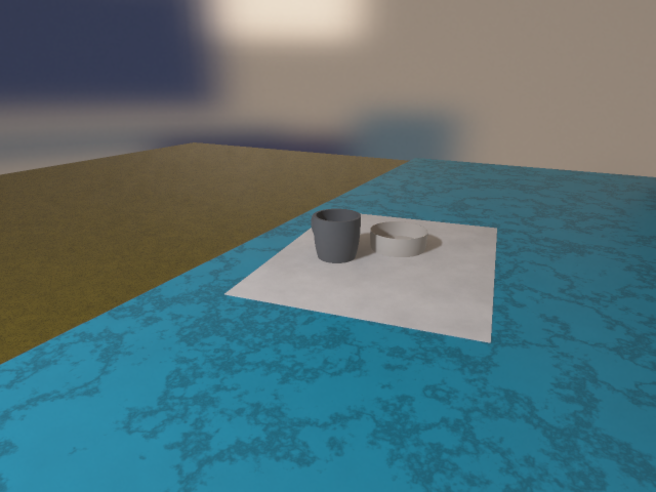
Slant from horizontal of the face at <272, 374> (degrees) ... 0
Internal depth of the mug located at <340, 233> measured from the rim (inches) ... 2.9
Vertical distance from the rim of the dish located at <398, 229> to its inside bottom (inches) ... 1.1
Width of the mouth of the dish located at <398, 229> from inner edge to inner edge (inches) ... 4.1
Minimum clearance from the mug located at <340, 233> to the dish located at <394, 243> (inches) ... 1.3
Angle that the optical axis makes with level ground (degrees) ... 20
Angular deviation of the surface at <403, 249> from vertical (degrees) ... 5
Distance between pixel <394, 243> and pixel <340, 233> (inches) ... 4.2
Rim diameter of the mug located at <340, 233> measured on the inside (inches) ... 2.9
